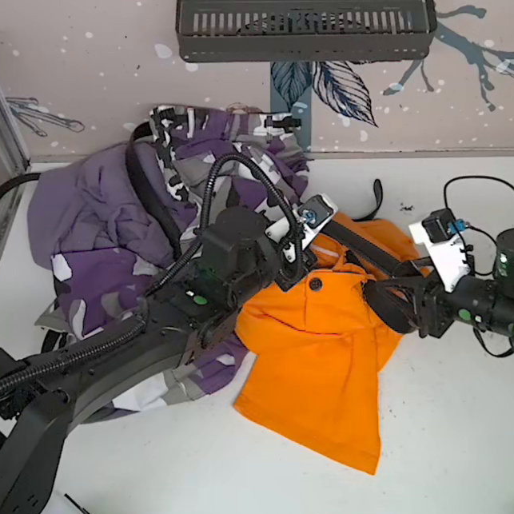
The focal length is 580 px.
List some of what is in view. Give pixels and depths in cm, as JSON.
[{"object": "black hanging wire basket", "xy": [221, 18], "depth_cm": 95.8}]
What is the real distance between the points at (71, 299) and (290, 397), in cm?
38.0
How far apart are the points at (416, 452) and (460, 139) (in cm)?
68.5
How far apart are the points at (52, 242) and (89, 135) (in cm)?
28.5
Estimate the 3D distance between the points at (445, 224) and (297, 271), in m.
0.20
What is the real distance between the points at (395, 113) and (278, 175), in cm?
30.0
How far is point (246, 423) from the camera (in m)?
0.87
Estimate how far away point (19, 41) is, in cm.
107.2
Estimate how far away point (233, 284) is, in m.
0.65
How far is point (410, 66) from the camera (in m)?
1.13
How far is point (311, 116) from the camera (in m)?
1.21
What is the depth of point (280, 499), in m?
0.81
